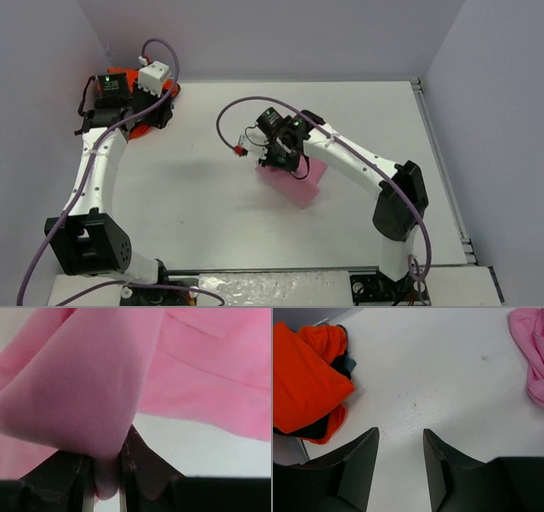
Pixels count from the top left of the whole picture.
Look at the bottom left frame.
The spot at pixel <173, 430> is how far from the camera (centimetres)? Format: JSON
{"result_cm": 35.6}

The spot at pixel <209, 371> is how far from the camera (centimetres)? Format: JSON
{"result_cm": 29.7}

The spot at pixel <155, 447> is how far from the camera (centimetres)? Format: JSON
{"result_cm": 36.5}

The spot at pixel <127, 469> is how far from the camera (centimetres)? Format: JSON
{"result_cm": 8.8}

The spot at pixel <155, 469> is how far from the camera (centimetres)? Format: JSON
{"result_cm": 8.7}

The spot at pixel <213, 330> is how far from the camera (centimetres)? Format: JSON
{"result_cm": 27.3}

